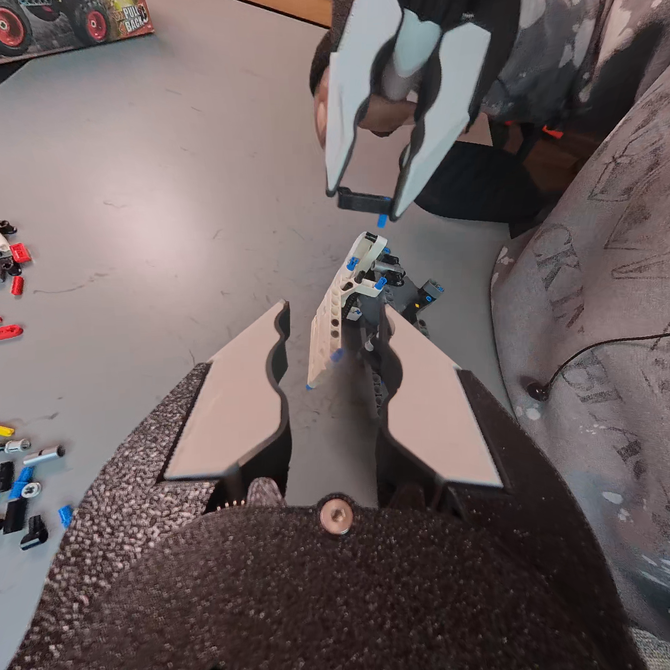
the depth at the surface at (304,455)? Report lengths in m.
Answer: About 0.201 m
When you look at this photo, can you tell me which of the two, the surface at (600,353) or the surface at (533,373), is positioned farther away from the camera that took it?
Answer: The surface at (533,373)
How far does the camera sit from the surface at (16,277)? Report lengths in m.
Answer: About 0.210 m
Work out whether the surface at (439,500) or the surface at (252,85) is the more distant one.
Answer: The surface at (252,85)
